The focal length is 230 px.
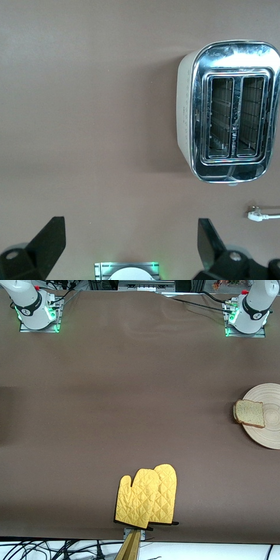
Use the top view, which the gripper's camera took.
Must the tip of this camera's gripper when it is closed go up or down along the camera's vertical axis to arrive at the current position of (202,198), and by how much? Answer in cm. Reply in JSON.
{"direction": "down", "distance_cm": 10.4}

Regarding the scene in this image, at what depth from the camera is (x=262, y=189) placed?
617 millimetres

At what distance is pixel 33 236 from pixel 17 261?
651mm

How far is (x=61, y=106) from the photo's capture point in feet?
1.824

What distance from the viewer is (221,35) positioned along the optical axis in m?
0.512

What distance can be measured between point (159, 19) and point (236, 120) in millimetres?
289

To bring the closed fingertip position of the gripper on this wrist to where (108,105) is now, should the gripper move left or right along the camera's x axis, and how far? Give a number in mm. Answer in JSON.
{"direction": "left", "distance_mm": 71}

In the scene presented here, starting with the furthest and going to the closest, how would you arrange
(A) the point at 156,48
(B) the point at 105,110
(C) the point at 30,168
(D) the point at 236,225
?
(D) the point at 236,225 → (C) the point at 30,168 → (B) the point at 105,110 → (A) the point at 156,48

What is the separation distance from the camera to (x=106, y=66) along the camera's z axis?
531mm

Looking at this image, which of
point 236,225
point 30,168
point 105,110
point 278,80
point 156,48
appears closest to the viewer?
point 278,80

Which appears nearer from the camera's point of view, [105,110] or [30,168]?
[105,110]

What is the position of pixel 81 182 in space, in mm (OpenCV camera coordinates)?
(-157, 114, 612)

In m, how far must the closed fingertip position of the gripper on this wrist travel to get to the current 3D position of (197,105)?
0.263

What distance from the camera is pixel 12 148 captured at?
1.920 feet

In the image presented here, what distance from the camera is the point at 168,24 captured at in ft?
1.660

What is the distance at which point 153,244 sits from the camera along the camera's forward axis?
2.189 feet

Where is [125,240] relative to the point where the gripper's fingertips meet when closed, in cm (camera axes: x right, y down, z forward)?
(-3.9, 23.6, 49.9)

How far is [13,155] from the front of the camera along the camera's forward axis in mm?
591

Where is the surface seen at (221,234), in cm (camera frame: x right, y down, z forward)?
(24.3, 28.3, 65.9)

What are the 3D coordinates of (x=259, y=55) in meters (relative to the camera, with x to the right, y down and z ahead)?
(0.192, -0.135, 0.352)

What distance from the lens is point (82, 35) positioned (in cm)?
51.3

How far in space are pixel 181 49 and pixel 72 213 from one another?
51.7cm

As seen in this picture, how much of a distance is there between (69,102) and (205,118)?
33.5 centimetres

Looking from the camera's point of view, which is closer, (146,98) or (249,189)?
(146,98)

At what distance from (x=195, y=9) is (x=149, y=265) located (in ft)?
2.338

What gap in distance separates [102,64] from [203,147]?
30.4 centimetres
